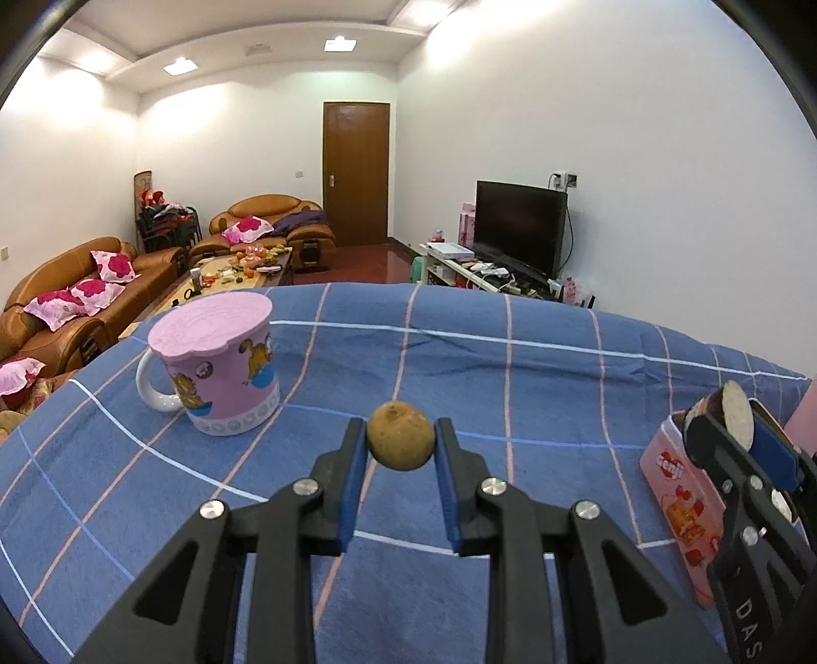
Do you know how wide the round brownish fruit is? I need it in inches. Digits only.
0.9

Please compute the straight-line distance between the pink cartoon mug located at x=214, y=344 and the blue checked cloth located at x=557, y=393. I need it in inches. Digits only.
10.2

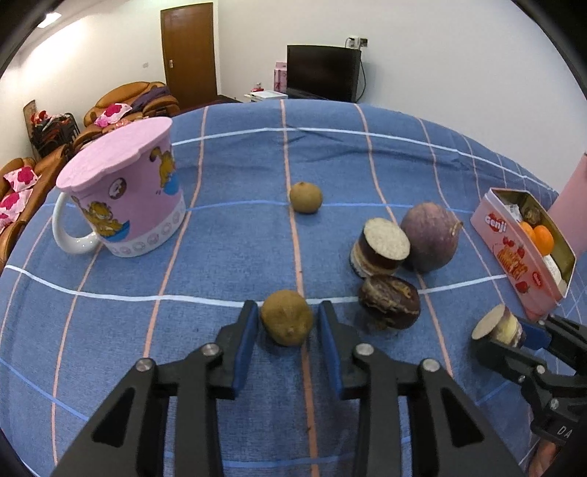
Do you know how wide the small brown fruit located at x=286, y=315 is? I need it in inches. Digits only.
0.9

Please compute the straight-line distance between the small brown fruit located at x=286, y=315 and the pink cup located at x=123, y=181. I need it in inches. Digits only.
4.8

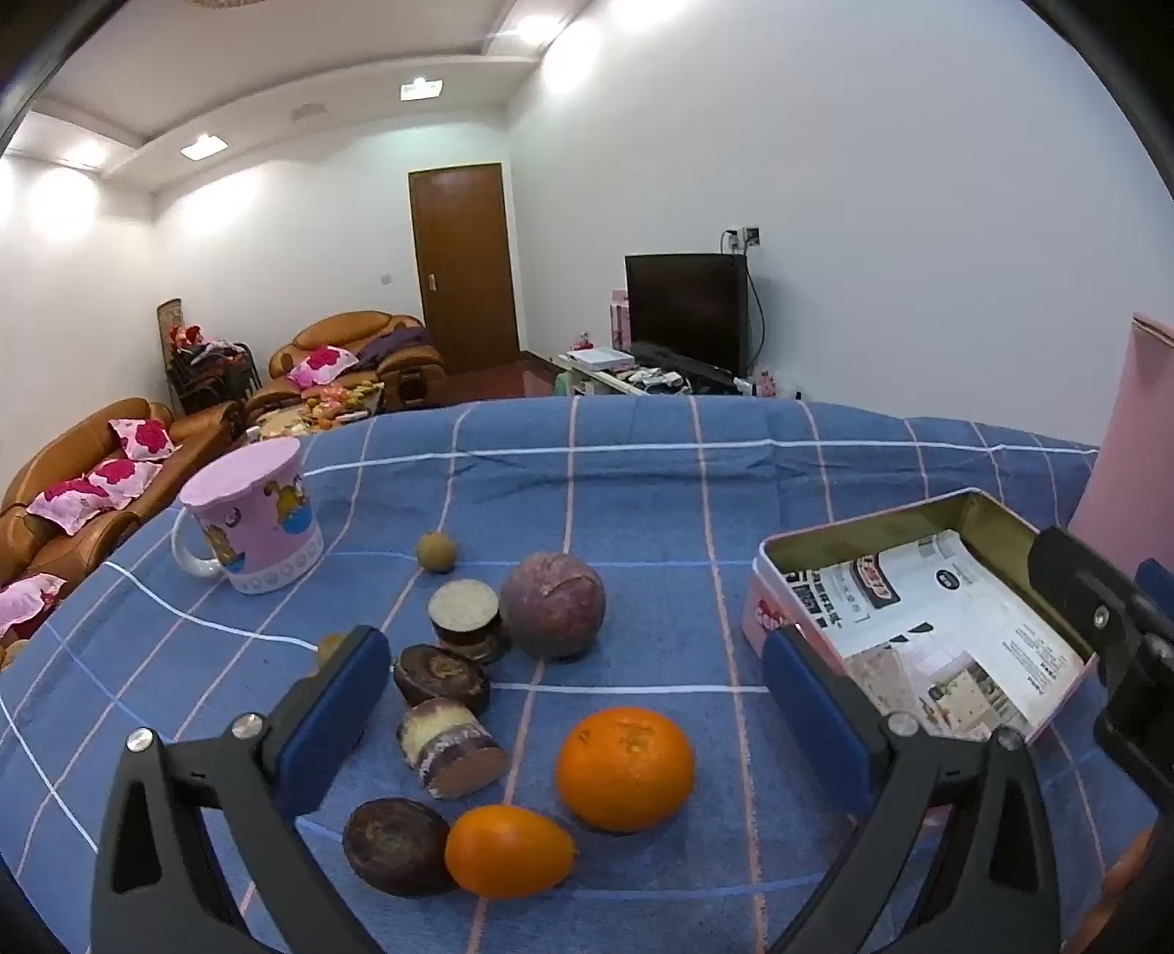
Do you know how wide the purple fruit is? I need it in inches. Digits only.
1.8

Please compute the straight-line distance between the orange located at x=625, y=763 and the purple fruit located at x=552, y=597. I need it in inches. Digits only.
3.0

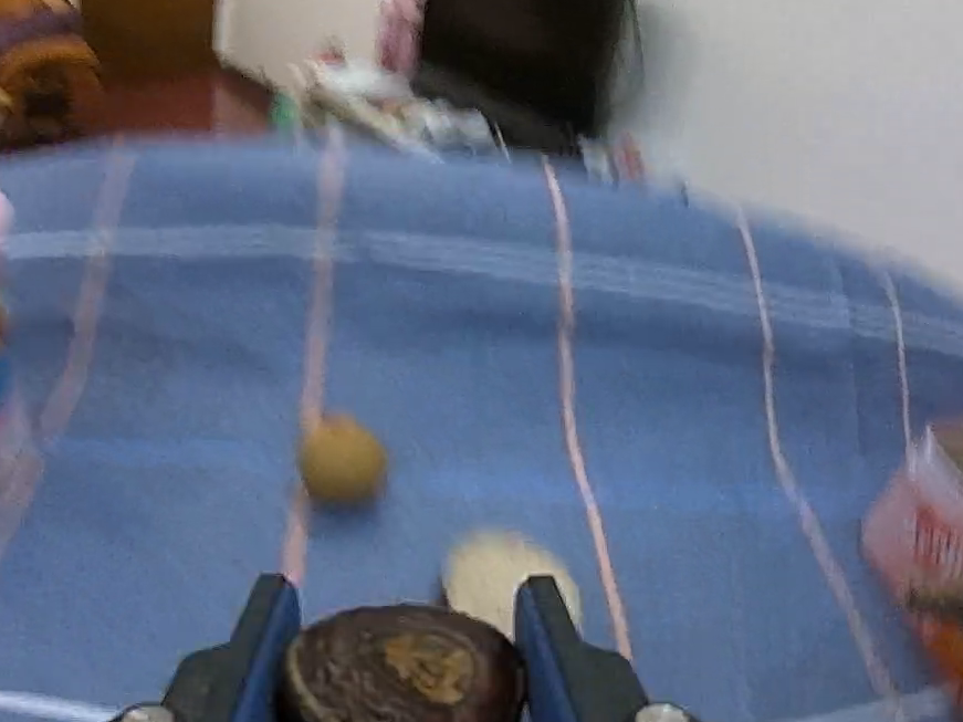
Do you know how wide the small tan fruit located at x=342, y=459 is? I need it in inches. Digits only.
1.0

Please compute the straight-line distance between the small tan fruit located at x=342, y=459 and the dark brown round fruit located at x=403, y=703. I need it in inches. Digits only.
4.1

